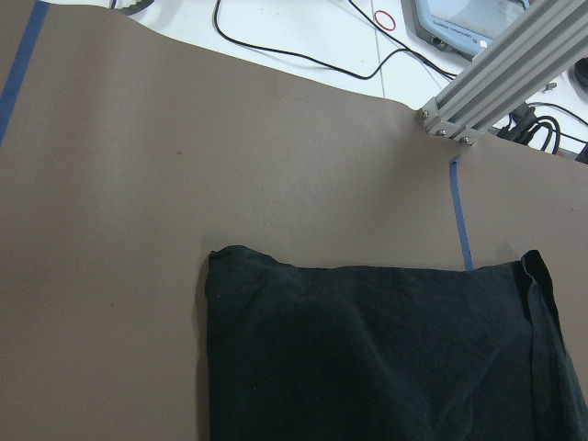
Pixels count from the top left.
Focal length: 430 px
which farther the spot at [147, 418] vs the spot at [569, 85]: the spot at [569, 85]
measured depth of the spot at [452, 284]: 385 mm
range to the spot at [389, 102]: 453 mm
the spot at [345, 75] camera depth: 611 mm
